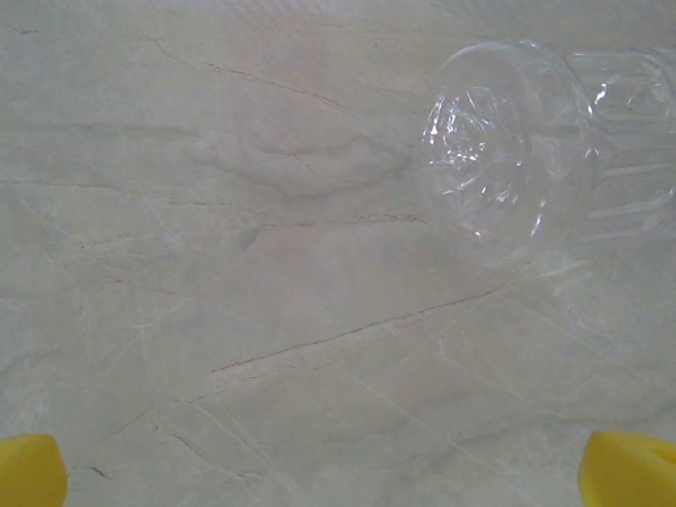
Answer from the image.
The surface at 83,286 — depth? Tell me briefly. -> The surface at 83,286 lies at roughly 16.9cm from the camera.
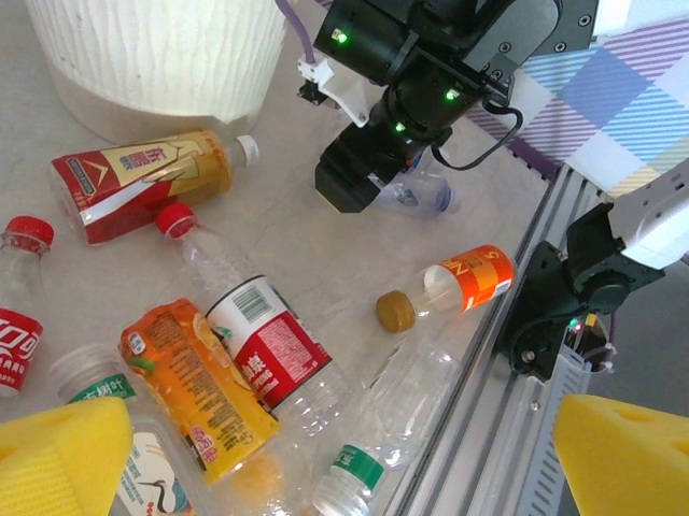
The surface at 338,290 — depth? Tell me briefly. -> The surface at 338,290 lies at roughly 43.5cm from the camera.
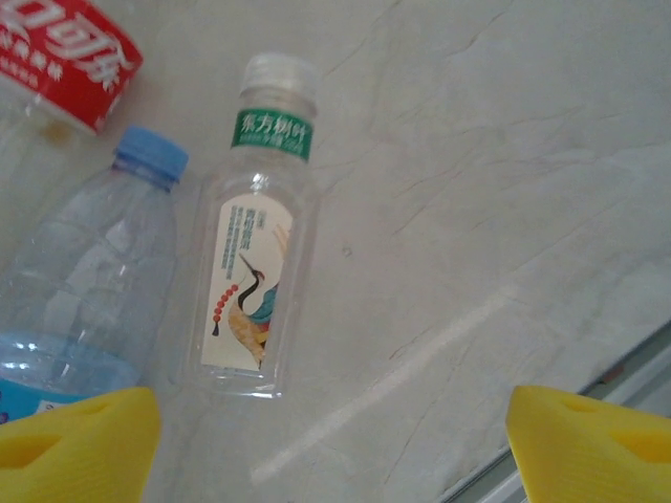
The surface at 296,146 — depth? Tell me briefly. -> The surface at 296,146 lies at roughly 19.9cm from the camera.
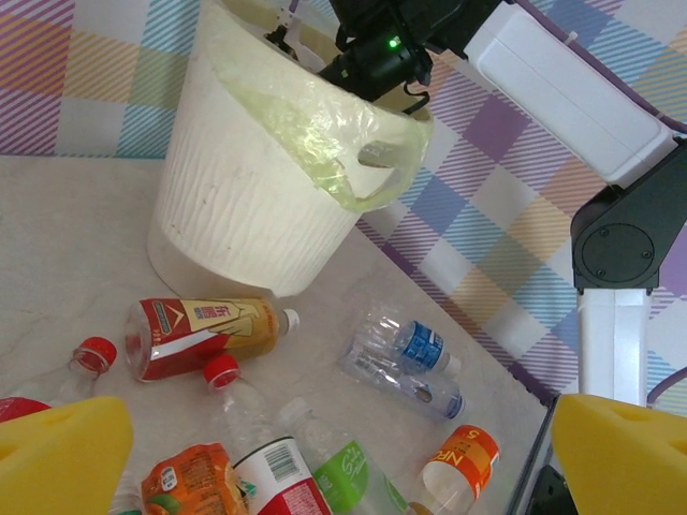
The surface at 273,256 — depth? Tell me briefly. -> The surface at 273,256 lies at roughly 44.4cm from the camera.
